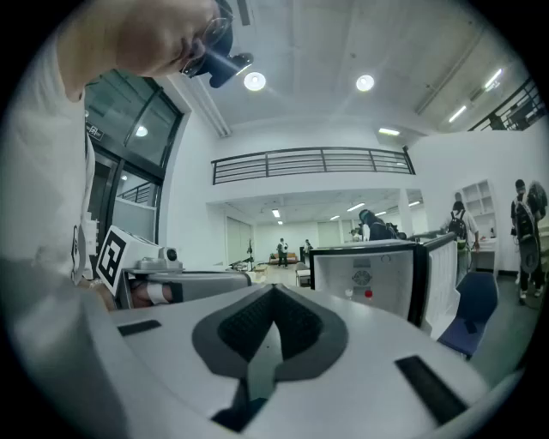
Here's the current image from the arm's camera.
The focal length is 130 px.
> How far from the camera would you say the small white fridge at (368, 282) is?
Approximately 0.54 m.
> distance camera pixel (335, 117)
Approximately 3.42 m.
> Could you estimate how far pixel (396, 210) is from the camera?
Approximately 4.85 m.
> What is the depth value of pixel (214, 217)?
Approximately 3.65 m.
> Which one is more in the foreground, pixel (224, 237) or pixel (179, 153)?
Pixel (179, 153).
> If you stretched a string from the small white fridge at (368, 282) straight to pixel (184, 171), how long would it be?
Approximately 3.40 m.
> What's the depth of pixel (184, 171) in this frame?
Approximately 2.38 m.
